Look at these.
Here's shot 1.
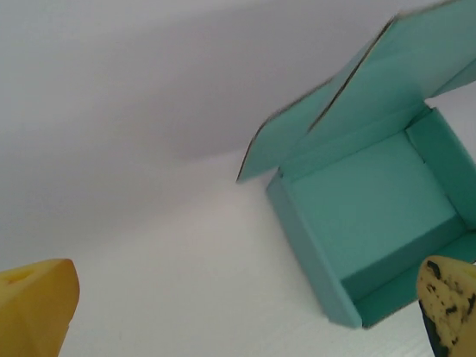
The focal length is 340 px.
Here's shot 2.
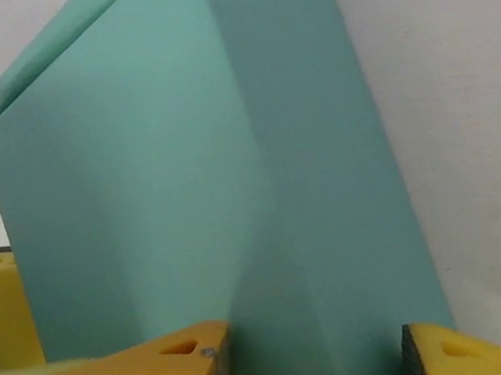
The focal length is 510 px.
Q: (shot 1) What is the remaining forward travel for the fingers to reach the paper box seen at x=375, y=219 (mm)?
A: 152 mm
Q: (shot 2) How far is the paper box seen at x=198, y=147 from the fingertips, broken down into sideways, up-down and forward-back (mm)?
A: Left 23 mm, up 34 mm, forward 16 mm
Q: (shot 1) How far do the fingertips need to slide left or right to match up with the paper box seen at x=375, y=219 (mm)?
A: Right 102 mm
